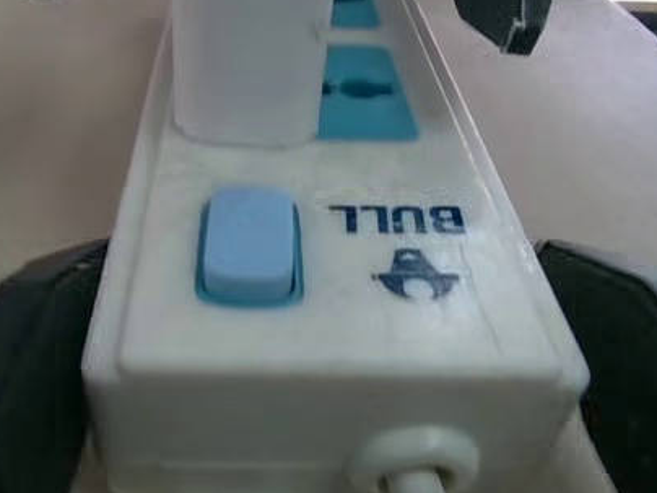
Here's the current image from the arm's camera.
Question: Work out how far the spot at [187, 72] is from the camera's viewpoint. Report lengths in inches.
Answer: 3.7 inches

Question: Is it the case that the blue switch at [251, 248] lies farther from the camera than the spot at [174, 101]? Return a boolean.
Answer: false

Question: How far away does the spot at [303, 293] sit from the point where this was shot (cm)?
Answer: 8.0 centimeters

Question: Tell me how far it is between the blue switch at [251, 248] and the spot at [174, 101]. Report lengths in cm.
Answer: 3.5 centimeters

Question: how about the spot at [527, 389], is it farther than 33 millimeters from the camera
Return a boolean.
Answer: true

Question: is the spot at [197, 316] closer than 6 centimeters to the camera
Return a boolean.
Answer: false

